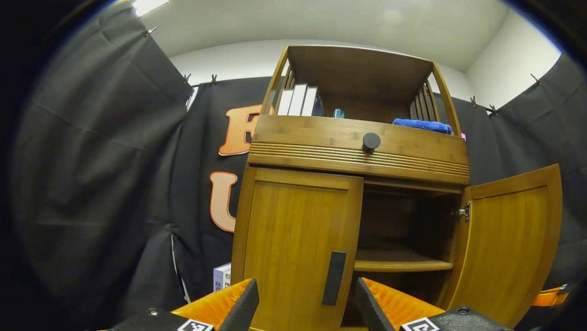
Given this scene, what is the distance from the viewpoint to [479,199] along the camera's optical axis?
0.938 ft

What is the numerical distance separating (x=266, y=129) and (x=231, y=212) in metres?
0.564

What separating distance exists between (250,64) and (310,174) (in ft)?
6.444

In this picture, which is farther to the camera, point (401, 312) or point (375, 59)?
point (375, 59)

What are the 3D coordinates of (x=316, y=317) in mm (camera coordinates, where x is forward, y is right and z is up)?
(325, 45, -386)

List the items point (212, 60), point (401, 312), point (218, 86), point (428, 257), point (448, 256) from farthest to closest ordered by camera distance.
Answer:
1. point (212, 60)
2. point (218, 86)
3. point (428, 257)
4. point (448, 256)
5. point (401, 312)

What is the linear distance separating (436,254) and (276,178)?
1.669 ft

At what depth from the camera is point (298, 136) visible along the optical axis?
1.547ft

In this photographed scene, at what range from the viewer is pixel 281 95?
0.648 metres

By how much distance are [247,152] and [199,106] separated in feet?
1.839

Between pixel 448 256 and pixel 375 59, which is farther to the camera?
pixel 375 59

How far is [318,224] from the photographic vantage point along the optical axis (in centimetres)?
40.0

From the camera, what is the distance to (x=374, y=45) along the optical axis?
1759 millimetres

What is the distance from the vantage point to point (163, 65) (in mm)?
815

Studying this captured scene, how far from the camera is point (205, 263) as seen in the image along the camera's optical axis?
0.908m

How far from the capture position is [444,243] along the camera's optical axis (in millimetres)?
380

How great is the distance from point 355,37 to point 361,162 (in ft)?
7.081

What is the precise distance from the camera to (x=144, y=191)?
773 mm

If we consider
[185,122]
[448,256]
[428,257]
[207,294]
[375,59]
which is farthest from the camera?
[185,122]

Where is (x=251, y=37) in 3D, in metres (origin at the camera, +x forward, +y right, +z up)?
(1.974, -0.556, 1.823)

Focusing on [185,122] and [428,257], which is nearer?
[428,257]

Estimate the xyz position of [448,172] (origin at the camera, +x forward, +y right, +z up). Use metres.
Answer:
(0.366, 0.359, -0.008)

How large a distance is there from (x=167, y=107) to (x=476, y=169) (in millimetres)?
1779
